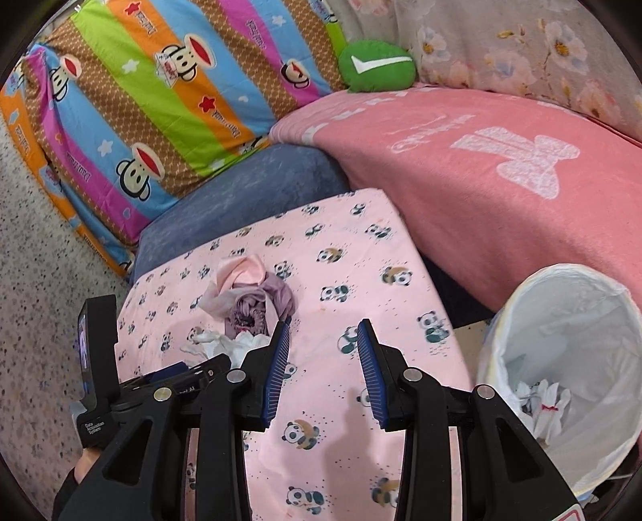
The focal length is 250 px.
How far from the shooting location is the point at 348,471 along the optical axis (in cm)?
15.7

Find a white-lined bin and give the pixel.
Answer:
(561, 360)

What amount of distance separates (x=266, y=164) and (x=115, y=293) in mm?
739

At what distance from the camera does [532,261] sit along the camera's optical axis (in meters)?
0.247

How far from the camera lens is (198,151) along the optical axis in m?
0.785

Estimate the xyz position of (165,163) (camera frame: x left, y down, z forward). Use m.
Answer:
(0.587, -0.399, 0.731)

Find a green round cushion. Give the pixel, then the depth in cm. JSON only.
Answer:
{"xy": [377, 66], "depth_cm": 79.4}

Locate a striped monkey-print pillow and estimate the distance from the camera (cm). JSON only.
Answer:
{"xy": [160, 100], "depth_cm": 57.7}

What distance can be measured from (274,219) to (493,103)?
71.2cm

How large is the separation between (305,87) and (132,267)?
3.521 feet

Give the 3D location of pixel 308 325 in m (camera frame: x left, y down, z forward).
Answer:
(0.016, 0.062, 0.275)

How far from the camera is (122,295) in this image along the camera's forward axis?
2.349 feet

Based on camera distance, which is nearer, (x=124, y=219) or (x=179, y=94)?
(x=179, y=94)

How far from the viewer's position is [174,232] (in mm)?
621

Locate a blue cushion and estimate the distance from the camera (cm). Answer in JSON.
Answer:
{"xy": [240, 192], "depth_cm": 67.0}

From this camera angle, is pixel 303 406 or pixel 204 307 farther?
pixel 204 307

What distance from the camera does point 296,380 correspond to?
0.764 ft

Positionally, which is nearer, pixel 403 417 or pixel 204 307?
pixel 403 417

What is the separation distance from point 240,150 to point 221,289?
809 mm

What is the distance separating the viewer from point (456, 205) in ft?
1.113

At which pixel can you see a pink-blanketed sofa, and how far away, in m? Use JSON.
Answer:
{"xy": [501, 168], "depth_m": 0.275}

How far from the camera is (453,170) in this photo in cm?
31.9
